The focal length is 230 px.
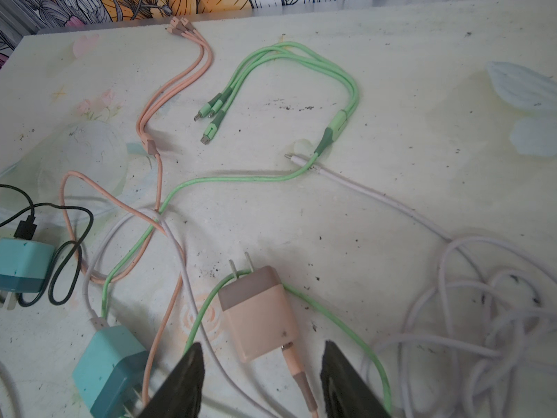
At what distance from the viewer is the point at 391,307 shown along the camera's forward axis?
15.7cm

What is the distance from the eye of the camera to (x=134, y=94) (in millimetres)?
294

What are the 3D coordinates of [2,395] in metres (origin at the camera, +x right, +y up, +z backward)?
(-0.248, -0.156, -0.183)

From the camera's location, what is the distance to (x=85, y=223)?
0.768ft

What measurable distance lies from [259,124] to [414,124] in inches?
5.28

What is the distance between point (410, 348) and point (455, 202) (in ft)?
0.324

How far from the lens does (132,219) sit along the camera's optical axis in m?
0.223

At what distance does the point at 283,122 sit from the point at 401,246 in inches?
5.68

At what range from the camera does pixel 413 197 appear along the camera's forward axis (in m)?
0.181

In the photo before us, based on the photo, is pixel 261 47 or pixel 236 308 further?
pixel 261 47

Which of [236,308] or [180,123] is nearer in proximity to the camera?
[236,308]

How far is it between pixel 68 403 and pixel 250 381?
0.157 m

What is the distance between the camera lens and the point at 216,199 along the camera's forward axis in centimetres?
21.3

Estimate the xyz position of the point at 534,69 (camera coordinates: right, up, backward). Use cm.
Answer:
(19.7, 10.0, -20.2)

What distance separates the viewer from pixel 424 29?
0.239 m

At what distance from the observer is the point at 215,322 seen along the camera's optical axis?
0.174 m

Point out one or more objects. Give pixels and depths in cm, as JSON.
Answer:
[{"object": "pink charger", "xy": [256, 314], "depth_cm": 14.4}]

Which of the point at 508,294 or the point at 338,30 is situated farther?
the point at 338,30
